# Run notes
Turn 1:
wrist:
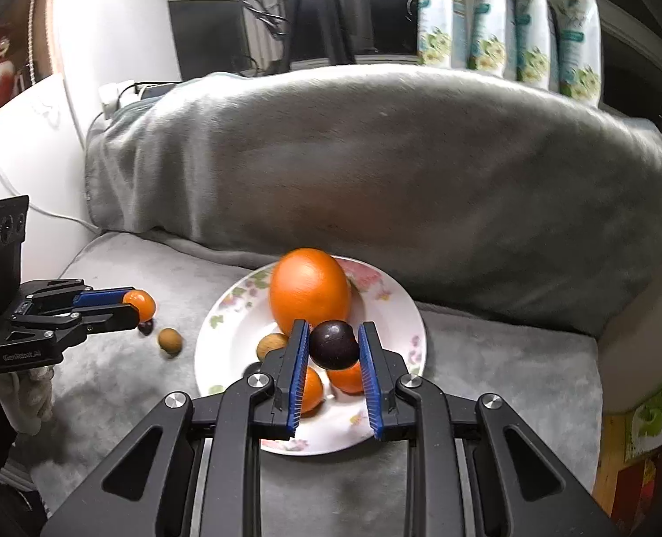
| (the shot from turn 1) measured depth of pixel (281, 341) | 20.0 centimetres |
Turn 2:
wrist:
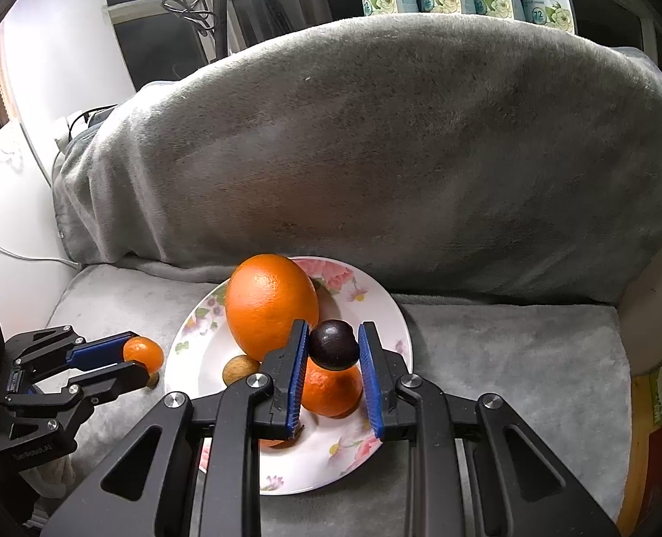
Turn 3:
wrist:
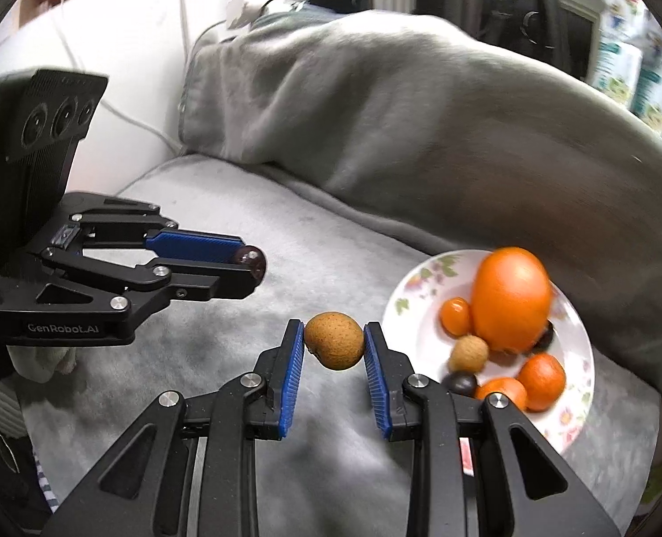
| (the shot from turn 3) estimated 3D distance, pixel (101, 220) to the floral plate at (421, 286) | 21.6 centimetres |
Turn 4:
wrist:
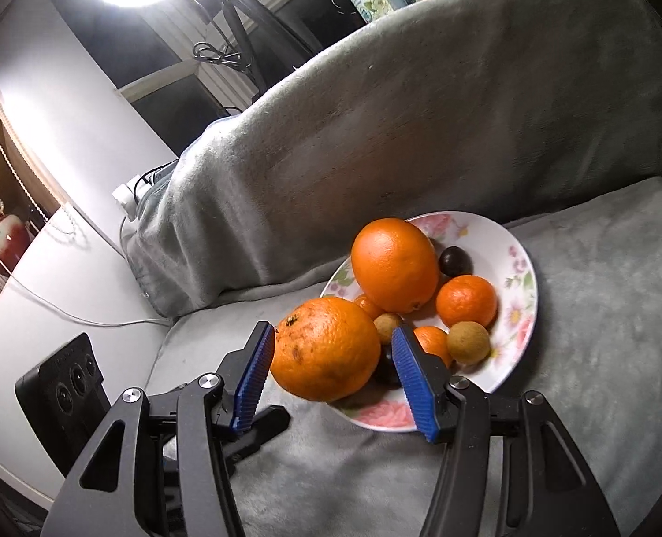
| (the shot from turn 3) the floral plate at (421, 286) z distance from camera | 19.2 centimetres |
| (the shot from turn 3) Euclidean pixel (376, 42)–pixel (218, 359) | 27.6 centimetres |
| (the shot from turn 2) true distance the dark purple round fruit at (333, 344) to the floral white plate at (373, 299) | 7.5 centimetres |
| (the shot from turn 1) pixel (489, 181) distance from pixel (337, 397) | 18.4 centimetres |
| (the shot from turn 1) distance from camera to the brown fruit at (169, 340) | 21.9 centimetres |
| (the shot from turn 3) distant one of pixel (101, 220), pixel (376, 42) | pixel (376, 42) |
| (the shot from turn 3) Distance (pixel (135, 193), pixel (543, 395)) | 54.4 centimetres |
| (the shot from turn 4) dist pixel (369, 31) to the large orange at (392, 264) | 16.3 centimetres |
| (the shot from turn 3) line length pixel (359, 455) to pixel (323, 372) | 6.3 centimetres |
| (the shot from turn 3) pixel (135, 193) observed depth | 34.3 centimetres |
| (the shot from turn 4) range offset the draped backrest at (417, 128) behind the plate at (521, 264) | 2.4 centimetres |
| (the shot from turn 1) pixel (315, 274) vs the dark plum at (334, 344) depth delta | 7.9 centimetres |
